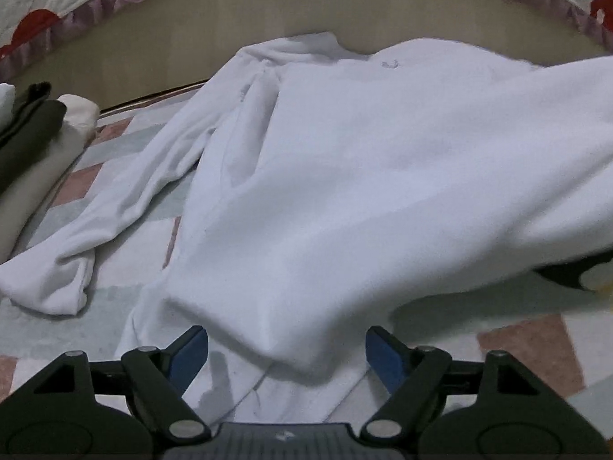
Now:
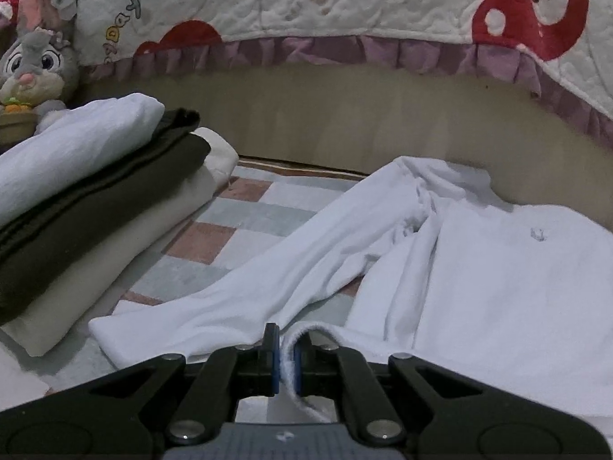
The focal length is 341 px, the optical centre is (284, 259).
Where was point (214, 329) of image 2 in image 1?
[78, 235]
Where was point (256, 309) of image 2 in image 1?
[111, 207]
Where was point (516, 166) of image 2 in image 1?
[360, 19]
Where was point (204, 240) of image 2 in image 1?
[79, 182]
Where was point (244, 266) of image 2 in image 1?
[108, 185]
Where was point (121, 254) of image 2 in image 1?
[10, 220]
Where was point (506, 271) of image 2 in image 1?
[355, 99]
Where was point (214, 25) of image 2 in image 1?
[49, 7]
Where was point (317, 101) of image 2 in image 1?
[153, 32]
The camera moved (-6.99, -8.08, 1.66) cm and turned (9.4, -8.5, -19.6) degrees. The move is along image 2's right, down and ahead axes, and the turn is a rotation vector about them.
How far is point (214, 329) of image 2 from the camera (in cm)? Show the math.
In image 1: (78, 235)
Lens distortion: too large to triangulate
Depth by eye ≈ 25.0 cm
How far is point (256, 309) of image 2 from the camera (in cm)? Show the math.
In image 1: (111, 207)
Lens distortion: too large to triangulate
Depth by eye ≈ 27.0 cm
